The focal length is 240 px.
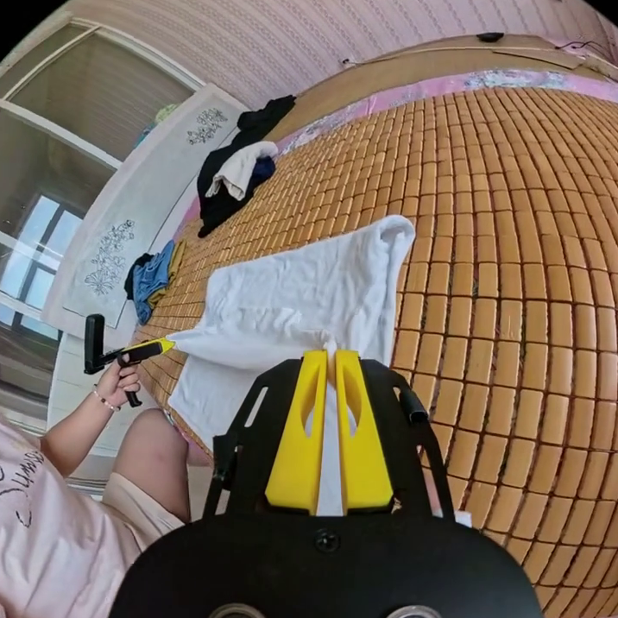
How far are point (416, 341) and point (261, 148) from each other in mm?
747

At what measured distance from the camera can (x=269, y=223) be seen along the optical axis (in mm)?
499

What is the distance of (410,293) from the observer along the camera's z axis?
0.729ft

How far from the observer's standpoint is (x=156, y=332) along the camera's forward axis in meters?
0.738

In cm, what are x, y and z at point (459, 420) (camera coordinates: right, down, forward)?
(11.6, 8.2, 14.9)

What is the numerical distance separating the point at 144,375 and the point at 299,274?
2.219 feet

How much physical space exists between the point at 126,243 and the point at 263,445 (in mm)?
1371

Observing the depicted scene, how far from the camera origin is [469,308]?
182mm

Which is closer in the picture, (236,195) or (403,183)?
(403,183)

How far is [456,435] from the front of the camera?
0.145 metres

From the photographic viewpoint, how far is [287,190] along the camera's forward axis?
1.728 feet

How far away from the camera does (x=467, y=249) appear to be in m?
0.206

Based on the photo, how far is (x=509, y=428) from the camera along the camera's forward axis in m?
0.122

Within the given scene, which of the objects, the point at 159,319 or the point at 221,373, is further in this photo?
the point at 159,319

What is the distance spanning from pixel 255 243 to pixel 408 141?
0.347 metres

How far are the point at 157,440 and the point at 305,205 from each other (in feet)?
1.952

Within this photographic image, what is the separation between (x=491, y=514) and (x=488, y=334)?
0.143m

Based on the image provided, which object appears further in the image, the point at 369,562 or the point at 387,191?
the point at 387,191

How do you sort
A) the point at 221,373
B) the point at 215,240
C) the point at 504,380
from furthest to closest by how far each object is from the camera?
the point at 215,240 → the point at 221,373 → the point at 504,380

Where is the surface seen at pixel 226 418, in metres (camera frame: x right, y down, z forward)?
(-0.123, 0.153, 0.316)

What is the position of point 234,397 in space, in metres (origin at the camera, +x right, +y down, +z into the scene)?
(-0.110, 0.123, 0.323)

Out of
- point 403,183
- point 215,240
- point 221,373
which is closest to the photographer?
point 403,183

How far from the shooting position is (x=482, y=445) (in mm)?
129
